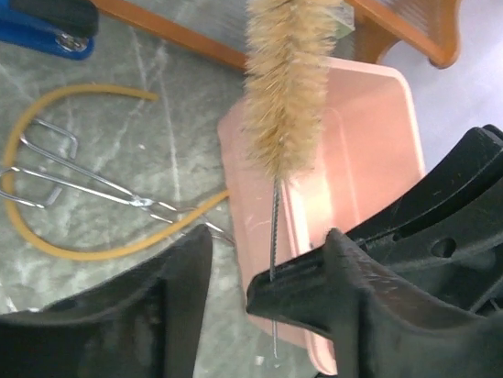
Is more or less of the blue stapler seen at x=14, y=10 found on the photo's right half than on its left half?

less

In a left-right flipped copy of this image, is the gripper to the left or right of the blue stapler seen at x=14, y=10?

left

